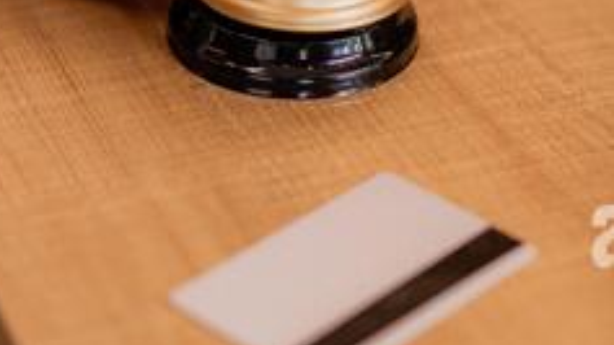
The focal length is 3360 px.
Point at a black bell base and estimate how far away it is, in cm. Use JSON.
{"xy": [288, 53], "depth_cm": 99.6}
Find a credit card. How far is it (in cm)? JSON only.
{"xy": [353, 281], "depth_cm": 92.2}
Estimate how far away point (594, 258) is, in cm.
93.4
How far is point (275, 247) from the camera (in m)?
0.936
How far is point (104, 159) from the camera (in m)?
0.973
